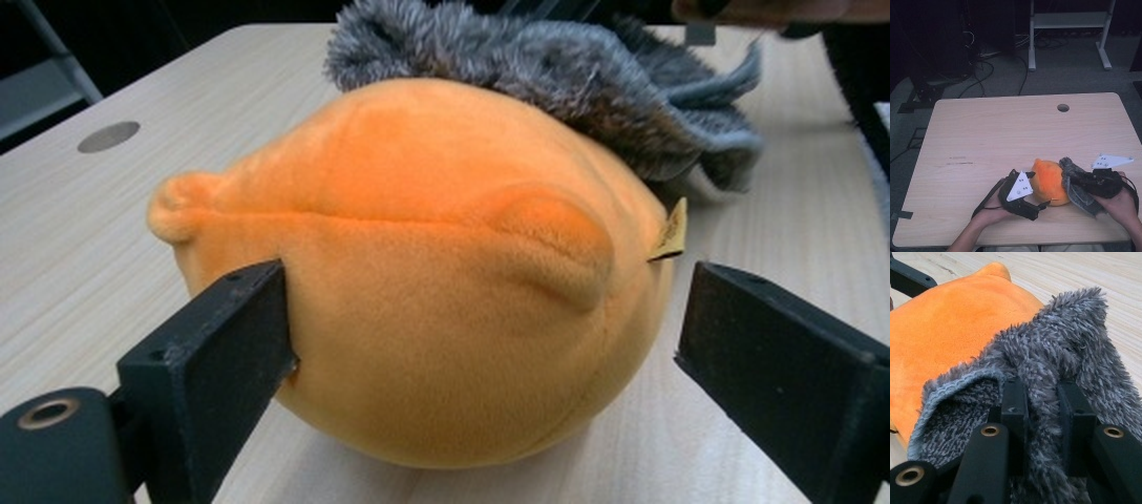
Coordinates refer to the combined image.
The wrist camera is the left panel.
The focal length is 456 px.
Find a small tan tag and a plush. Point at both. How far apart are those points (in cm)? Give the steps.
Small tan tag: pixel (668, 231), depth ≈ 10.1 cm
Plush: pixel (420, 284), depth ≈ 7.9 cm
Offset in the image plane ≈ 5.5 cm
Depth offset = 10.1 − 7.9 = 2.2 cm
Straight-line distance = √(offset in the image plane² + depth offset²) = √(5.5² + 2.2²) = 5.9 cm
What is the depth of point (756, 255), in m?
0.194
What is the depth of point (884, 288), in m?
0.174
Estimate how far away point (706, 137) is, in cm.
14.4
